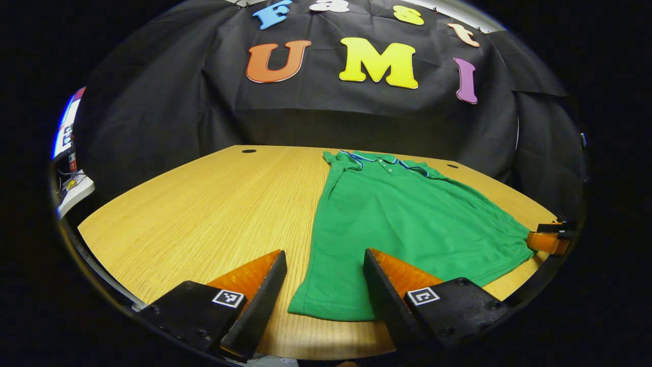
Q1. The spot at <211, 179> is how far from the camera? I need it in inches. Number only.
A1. 11.8

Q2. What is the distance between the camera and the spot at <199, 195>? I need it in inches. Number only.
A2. 9.2

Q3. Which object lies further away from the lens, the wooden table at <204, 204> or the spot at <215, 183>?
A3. spot at <215, 183>

